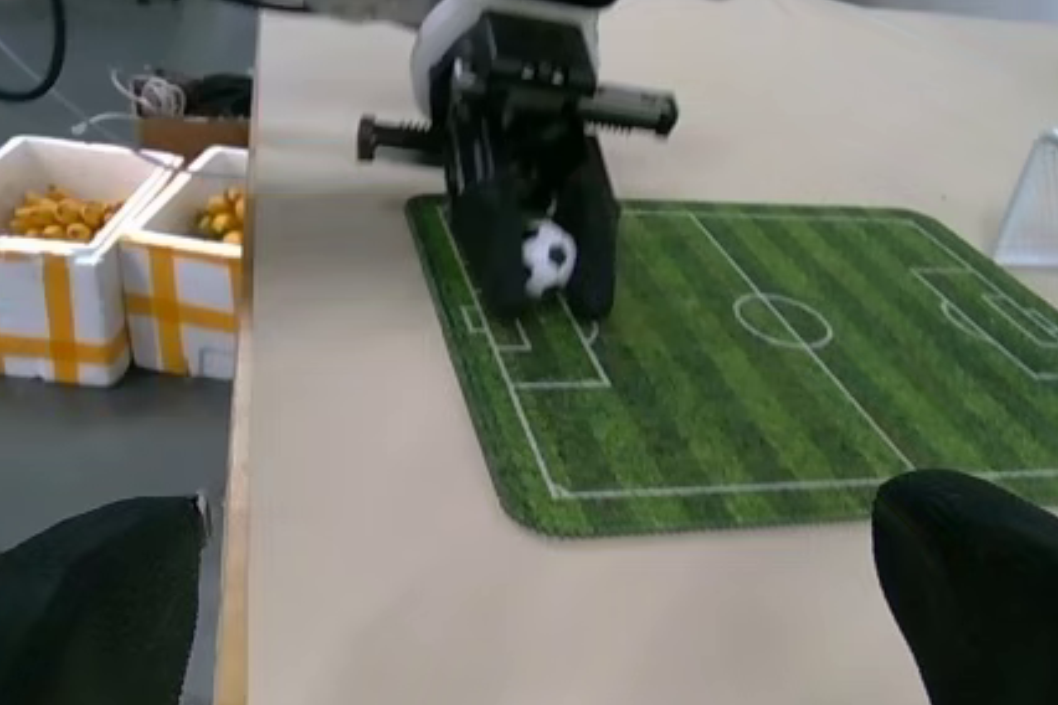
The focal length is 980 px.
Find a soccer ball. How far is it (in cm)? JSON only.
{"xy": [547, 246], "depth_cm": 30.2}
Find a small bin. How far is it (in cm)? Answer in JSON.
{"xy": [11, 306], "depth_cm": 147.6}
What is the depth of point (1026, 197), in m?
0.389
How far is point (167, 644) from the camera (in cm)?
9.1
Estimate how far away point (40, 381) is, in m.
1.559
